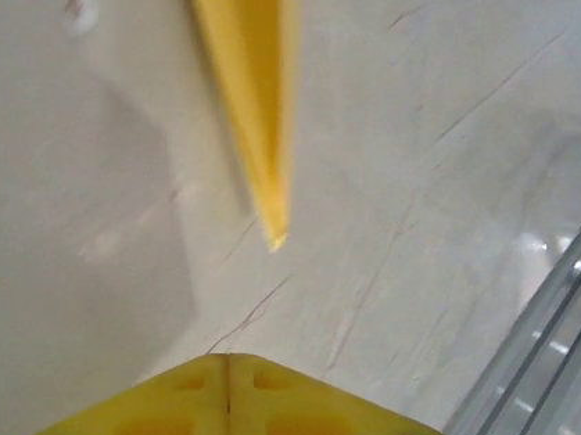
When you look at this photo, can you tell me which of the two, the point at (284, 232) or the point at (420, 31), is positioned farther away from the camera that took it? Answer: The point at (420, 31).
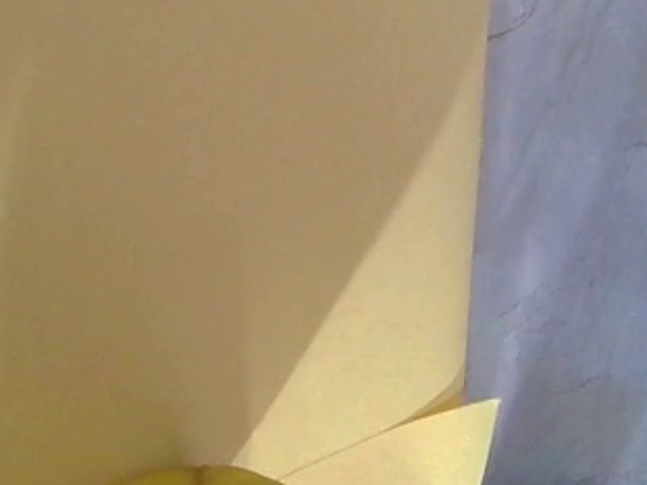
When you look at this photo, can you tell me which of the two, the point at (132, 196) or the point at (404, 36), is positioned farther away from the camera that took it? Answer: The point at (404, 36).
